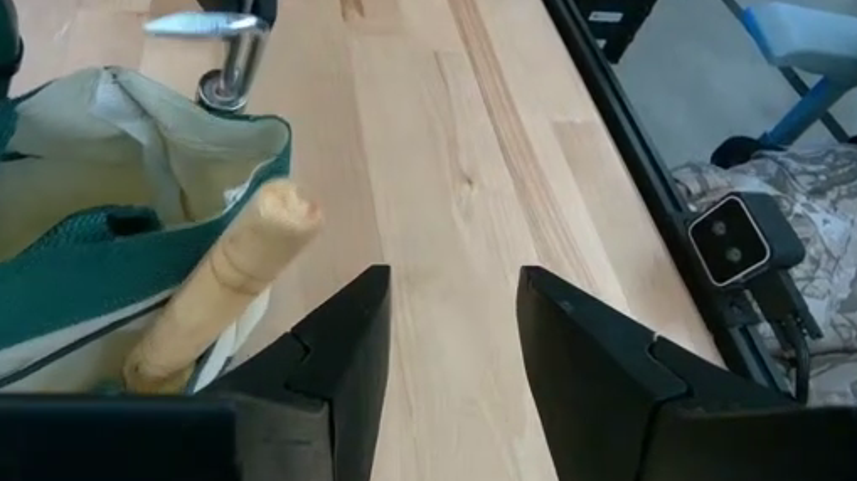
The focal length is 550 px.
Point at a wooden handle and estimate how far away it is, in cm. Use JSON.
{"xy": [271, 229], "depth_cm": 12.0}
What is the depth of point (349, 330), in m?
0.075
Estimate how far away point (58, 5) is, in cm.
38.1
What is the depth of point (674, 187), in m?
0.380
